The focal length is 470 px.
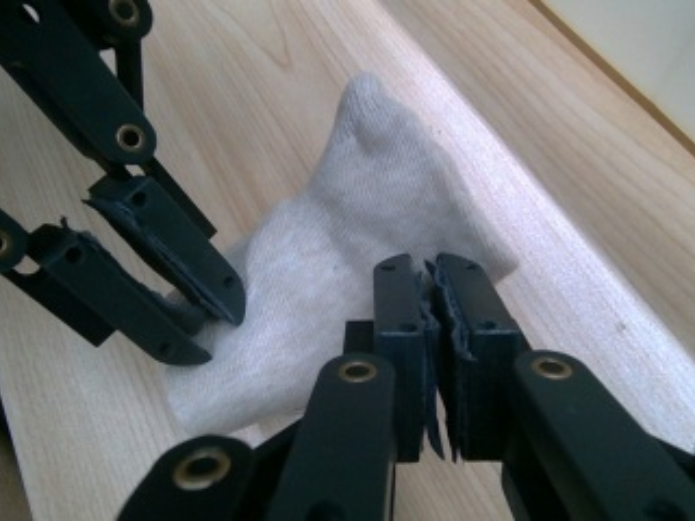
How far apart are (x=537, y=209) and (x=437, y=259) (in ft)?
0.211

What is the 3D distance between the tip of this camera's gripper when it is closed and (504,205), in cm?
4.8

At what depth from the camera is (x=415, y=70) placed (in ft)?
0.531

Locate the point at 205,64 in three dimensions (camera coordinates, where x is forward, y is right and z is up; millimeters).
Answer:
(178, -52, 73)

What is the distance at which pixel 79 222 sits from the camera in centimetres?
16.0

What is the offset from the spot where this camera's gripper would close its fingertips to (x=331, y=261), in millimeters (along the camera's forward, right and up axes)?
(-13, -21, 8)

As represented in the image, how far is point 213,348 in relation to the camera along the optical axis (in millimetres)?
109

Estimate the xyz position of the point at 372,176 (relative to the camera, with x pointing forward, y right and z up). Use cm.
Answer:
(9.2, 0.5, 1.6)

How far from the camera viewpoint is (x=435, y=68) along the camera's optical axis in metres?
0.161

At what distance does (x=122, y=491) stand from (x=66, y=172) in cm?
10.7

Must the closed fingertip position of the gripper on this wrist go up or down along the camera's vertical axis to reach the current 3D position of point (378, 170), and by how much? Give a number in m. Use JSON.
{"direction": "up", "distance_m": 0.026}

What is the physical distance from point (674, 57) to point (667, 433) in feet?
0.327

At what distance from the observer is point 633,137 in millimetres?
141

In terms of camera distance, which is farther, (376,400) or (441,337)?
(441,337)

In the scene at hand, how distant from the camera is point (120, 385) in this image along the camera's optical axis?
0.138 metres

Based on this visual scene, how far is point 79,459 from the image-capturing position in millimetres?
132

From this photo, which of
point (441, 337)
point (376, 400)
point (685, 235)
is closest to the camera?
point (376, 400)

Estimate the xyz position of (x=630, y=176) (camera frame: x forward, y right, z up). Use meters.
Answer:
(0.136, 0.086, 0.025)

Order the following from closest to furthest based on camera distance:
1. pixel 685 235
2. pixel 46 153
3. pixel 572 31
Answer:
1. pixel 685 235
2. pixel 572 31
3. pixel 46 153

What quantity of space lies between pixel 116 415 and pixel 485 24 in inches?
6.82

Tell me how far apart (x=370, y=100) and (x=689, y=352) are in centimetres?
10.5

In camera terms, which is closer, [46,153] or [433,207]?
[433,207]

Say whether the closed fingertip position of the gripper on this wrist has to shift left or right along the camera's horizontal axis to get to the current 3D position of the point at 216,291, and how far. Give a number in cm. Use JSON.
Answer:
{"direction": "left", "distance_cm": 4.6}

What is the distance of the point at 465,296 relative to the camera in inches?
2.94

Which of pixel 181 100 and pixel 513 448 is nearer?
pixel 513 448

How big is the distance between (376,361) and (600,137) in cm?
12.3

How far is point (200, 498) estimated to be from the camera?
4.8cm
